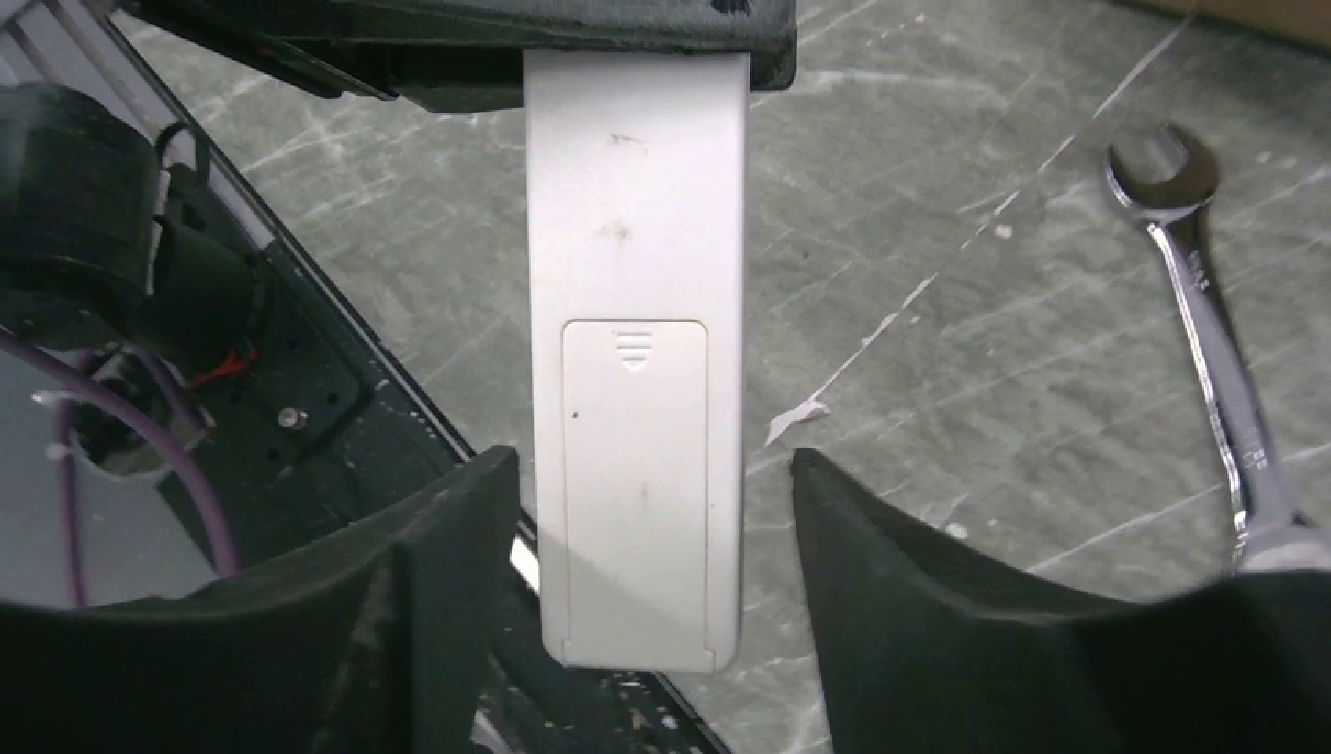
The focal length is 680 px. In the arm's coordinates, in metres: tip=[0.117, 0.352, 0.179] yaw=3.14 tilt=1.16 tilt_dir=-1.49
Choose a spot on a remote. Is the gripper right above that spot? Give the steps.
Remote: pixel (636, 189)
Spot straight below the gripper: (651, 459)
Gap right in the picture ≈ 0.009 m (measured parallel to the ground, though from here the point appears left of the landing spot)
Gap up in the picture ≈ 0.034 m
Picture right, in the arm's axes = (cos(yaw), sin(yaw)) = (cos(3.14), sin(3.14)) = (-1.000, 0.002)
Picture up, in the arm's axes = (-sin(yaw), cos(yaw)) = (-0.002, -1.000)
Move = gap right × picture right + gap up × picture up = 0.009 × (-1.000, 0.002) + 0.034 × (-0.002, -1.000) = (-0.009, -0.034) m
Goal = tip + move = (0.117, 0.352) + (-0.009, -0.034) = (0.108, 0.318) m
Length of the move = √((-0.009)² + (-0.034)²) = 0.035 m
Lined up (within 0.02 m)? 0.035 ≥ 0.02, so no
